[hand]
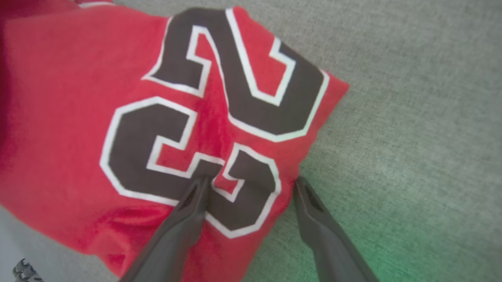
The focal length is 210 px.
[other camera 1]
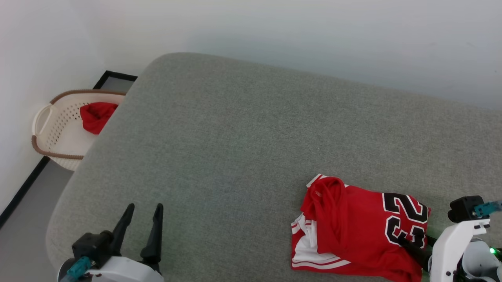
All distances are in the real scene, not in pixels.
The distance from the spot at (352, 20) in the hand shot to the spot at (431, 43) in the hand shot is 0.035 m.
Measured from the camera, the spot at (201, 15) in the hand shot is 0.080 m away.
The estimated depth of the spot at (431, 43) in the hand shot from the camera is 0.090 m.
